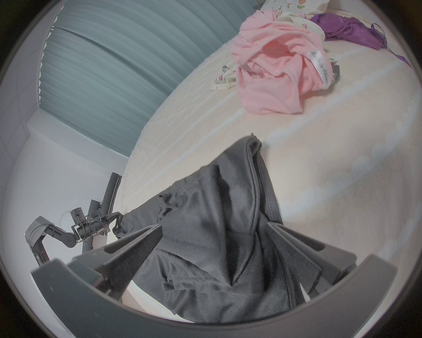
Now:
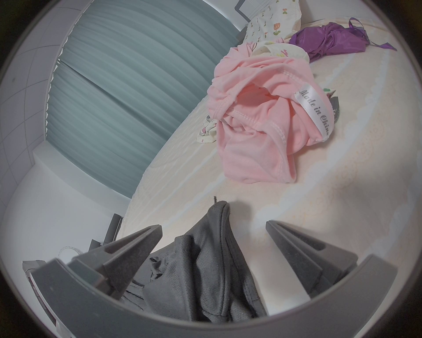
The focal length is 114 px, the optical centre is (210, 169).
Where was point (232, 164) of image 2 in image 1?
[251, 99]
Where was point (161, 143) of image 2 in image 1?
[161, 98]
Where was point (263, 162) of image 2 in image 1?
[279, 94]
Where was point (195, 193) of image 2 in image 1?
[210, 128]
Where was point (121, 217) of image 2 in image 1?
[120, 175]
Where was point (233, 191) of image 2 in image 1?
[250, 121]
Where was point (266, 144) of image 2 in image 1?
[283, 81]
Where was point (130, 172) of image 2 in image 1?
[128, 129]
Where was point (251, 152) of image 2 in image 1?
[271, 88]
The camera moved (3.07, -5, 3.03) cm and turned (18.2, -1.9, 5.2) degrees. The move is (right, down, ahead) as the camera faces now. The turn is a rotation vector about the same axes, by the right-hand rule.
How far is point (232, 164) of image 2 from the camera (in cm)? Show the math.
Same point in image 1: (251, 99)
Lens distortion: too large to triangulate
Estimated depth ≈ 13.4 cm
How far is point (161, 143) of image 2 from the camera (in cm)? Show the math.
Same point in image 1: (161, 98)
Lens distortion: too large to triangulate
Estimated depth ≈ 152.0 cm
